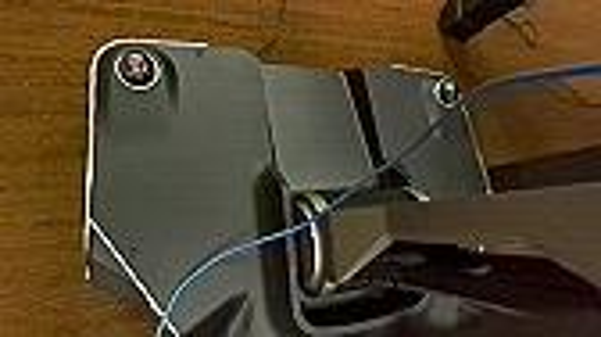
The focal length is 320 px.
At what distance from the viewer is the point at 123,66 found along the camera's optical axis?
1.328ft

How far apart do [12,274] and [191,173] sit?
16.91 inches

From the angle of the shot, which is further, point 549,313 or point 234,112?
point 234,112

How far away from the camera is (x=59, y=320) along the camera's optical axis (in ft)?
1.883

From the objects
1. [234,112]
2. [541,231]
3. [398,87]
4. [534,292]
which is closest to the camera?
[541,231]

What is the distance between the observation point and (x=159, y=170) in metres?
0.400

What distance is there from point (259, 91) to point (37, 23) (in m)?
0.499

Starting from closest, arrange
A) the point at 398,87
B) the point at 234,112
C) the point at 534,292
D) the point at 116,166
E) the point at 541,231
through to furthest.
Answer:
the point at 541,231
the point at 534,292
the point at 116,166
the point at 234,112
the point at 398,87

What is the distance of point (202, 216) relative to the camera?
39.9 centimetres

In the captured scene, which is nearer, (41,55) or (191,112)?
(191,112)

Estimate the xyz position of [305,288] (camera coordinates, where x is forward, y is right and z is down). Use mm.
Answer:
(371, 6, 137)

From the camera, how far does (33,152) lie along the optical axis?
1.951 ft

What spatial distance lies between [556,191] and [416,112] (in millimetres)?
453

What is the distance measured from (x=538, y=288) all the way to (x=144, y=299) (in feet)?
1.210

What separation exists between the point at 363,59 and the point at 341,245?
69.5 cm

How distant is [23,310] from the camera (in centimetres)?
56.0

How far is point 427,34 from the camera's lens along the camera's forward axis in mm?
1000

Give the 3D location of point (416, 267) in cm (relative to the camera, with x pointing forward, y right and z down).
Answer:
(30.0, 10.8, 9.1)

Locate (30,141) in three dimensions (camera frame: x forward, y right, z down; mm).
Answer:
(595, -496, -50)

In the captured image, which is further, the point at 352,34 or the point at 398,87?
the point at 352,34

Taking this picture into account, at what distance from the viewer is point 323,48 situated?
87.6cm

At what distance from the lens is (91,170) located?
37.7 centimetres

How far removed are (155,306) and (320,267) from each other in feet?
0.605
